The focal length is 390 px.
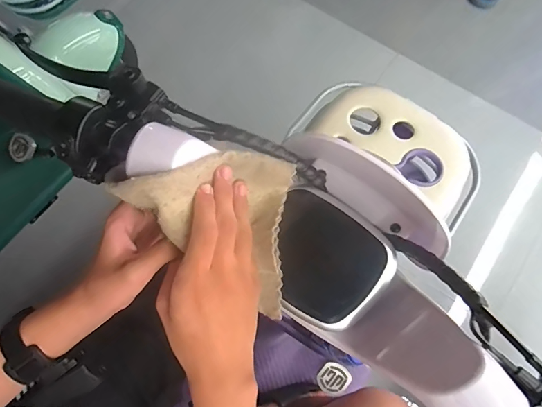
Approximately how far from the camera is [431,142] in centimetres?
72.6

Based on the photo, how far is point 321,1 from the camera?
2.348 meters

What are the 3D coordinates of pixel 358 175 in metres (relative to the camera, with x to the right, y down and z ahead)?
(0.088, -0.027, 0.397)

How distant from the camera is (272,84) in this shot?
259.8 centimetres

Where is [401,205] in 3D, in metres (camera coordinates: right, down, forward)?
(0.125, 0.003, 0.380)

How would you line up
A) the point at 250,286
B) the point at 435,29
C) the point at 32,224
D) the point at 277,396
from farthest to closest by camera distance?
the point at 435,29 > the point at 32,224 > the point at 277,396 > the point at 250,286

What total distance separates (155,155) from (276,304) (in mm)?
166

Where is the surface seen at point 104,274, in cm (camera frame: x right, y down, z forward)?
(-14.5, 6.2, 32.6)

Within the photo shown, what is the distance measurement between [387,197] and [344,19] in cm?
222.1

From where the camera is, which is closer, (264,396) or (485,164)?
(264,396)

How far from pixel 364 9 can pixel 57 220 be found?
6.341ft

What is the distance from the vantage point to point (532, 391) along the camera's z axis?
10.28 inches

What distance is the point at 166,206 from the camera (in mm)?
287

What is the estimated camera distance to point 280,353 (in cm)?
101.2

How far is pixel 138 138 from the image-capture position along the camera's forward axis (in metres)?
0.294

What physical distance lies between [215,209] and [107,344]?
0.302 meters

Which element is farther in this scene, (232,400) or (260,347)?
(260,347)

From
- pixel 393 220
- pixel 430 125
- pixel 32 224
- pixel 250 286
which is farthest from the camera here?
pixel 32 224

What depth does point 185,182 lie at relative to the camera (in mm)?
290

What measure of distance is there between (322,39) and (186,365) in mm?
2399

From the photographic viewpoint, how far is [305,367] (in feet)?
3.242

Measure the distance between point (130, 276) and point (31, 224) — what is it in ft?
3.379

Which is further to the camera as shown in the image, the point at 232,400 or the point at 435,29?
the point at 435,29
